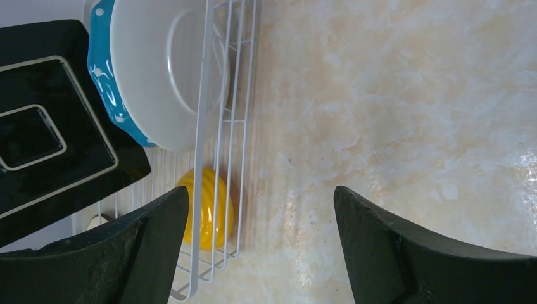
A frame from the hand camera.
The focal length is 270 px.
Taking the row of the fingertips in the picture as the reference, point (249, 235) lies below it.
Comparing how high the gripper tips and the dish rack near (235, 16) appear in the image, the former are lower.
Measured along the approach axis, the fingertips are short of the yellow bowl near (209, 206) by 90 millimetres.
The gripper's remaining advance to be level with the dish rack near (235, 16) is 348 millimetres.
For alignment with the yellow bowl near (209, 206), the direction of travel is left.
